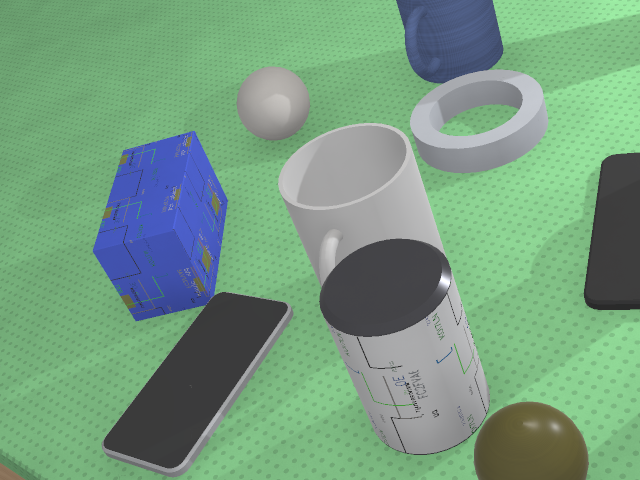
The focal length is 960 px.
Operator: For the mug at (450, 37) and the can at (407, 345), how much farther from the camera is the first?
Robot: 12.9 in.
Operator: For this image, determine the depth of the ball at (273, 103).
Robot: 32.7 in.
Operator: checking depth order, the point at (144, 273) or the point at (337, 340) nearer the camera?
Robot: The point at (337, 340).
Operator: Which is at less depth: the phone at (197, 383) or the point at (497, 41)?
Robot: The phone at (197, 383).
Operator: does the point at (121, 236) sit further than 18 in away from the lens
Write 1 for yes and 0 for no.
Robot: 1
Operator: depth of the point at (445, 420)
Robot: 21.2 in.
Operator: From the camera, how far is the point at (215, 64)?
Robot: 40.8 in.
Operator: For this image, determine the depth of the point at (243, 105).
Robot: 33.1 in.
